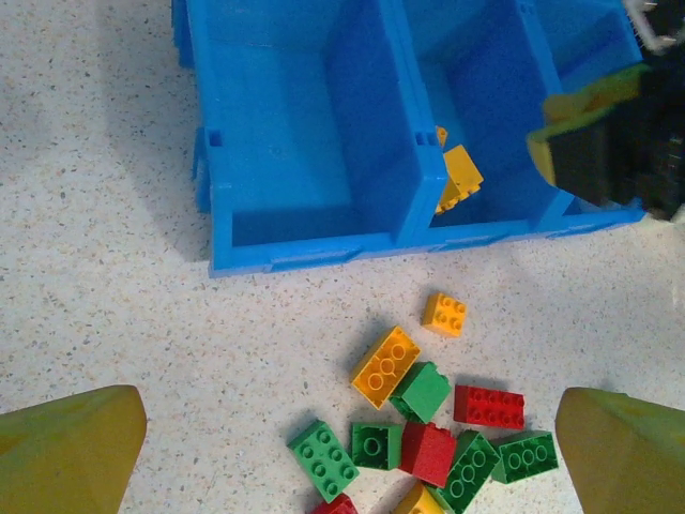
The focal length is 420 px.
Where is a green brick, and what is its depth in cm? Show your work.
Location: (322, 457)
Edges: (304, 431), (344, 488)
Apparent span = √((344 − 304)² + (488 − 431)²) = 70 px
True span ≈ 5.0 cm
Depth = focal length × true span / apparent span = 420 × 5.0 / 70 = 30.0 cm
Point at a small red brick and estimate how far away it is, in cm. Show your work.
Location: (429, 447)
Edges: (418, 478), (434, 425)
Apparent span = √((434 − 418)² + (478 − 425)²) = 55 px
True span ≈ 4.2 cm
Depth = focal length × true span / apparent span = 420 × 4.2 / 55 = 32.1 cm
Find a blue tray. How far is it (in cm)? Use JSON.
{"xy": [326, 95], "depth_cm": 41.1}
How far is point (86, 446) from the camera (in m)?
0.07
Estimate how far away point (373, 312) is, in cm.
37.4
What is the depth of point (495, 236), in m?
0.38
